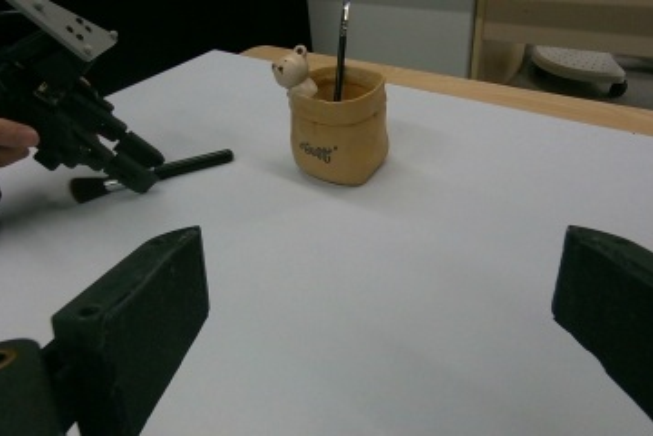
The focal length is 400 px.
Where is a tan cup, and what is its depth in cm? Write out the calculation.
Position in the image: (336, 137)
Opposite edges: (291, 128), (385, 123)
Span in the image = √((385 - 291)² + (128 - 123)²) = 94 px
Actual span ≈ 7.7 cm
Distance from the camera = focal length × actual span / span in the image = 400 × 7.7 / 94 = 32.8 cm
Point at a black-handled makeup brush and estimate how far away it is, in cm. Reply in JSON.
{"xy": [189, 164], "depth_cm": 37.4}
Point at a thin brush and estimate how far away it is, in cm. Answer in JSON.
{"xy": [341, 59], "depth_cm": 32.9}
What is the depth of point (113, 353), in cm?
5.9
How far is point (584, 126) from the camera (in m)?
0.368
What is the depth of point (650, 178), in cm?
30.2
